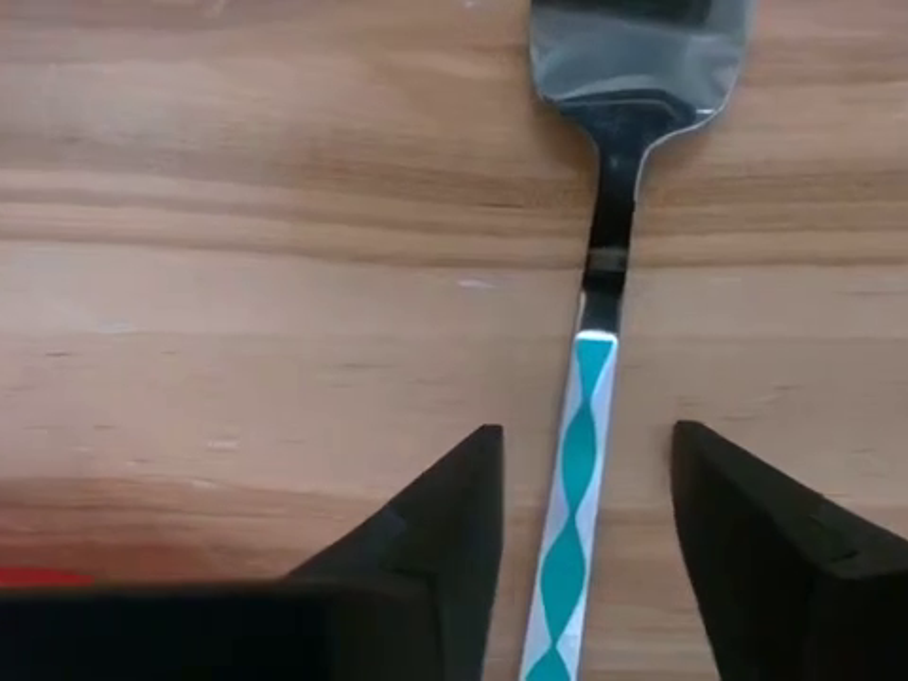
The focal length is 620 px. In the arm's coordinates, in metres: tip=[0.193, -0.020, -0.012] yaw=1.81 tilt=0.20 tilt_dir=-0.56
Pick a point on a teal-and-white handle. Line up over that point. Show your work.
Teal-and-white handle: at (576, 511)
Spot straight below the gripper: (585, 443)
Offset right in the image ≈ 0.000 m
Offset up in the image ≈ -0.014 m
Image right, in the arm's axes = (cos(yaw), sin(yaw)) = (cos(1.81), sin(1.81)) = (-0.237, 0.972)
Image up, in the arm's axes = (-sin(yaw), cos(yaw)) = (-0.972, -0.237)
Move = offset right * image right + offset up * image up = 0.000 * (-0.237, 0.972) + (-0.014) * (-0.972, -0.237) = (0.014, 0.003) m
Goal = tip + move = (0.193, -0.020) + (0.014, 0.003) = (0.207, -0.017) m
Distance to move = sqrt(0.014^2 + 0.003^2) = 0.014 m
Lined up before the move (within 0.02 m)? 0.014 < 0.02, so yes
